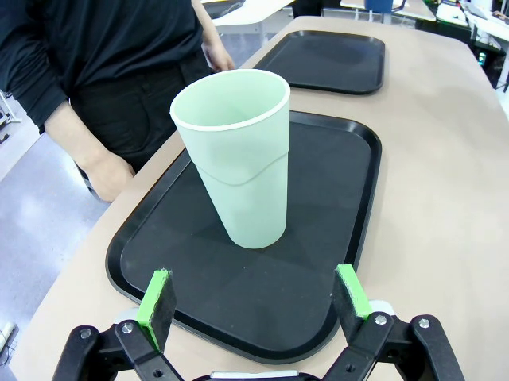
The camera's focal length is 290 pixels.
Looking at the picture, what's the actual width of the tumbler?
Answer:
about 74 millimetres
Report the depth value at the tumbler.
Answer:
about 191 millimetres
